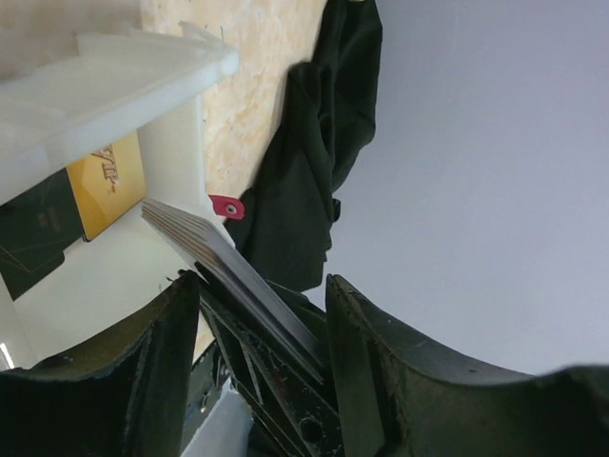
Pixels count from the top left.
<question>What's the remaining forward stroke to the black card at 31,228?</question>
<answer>Roughly 4.3 centimeters.</answer>
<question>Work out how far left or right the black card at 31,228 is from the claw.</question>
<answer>My estimate is 10.9 centimeters to the left.</answer>
